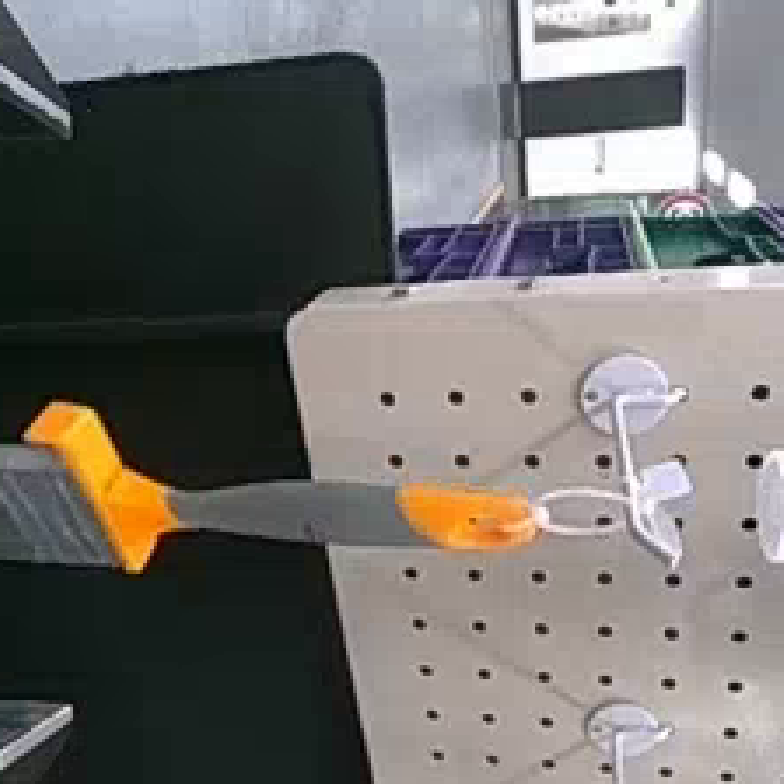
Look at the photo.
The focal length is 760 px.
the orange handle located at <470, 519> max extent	1.6 inches.
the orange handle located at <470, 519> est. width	0.7 inches.
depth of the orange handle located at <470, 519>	9.1 inches.
